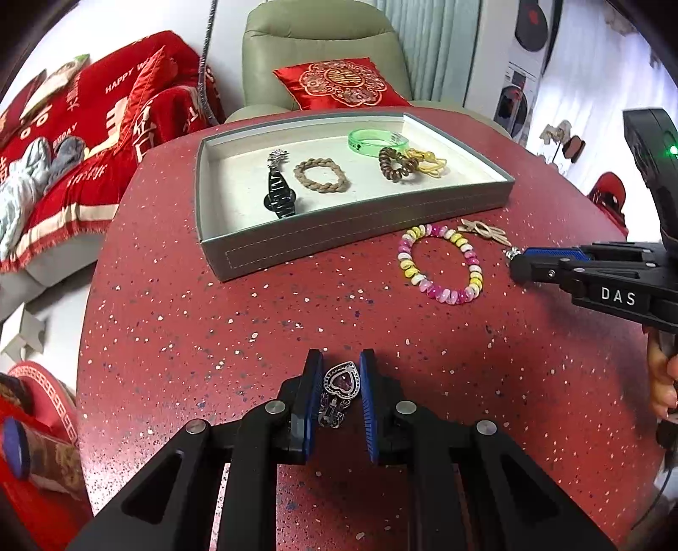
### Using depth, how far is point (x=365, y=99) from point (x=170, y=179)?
28.3 inches.

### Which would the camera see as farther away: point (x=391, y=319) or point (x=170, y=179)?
Point (x=170, y=179).

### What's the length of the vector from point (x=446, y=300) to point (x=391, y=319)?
1.5 inches.

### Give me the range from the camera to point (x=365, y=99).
27.3 inches.

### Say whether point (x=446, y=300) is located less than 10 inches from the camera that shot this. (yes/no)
Yes.

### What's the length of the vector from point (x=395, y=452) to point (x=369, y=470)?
2.0 inches.

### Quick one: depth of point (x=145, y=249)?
7.1 inches.

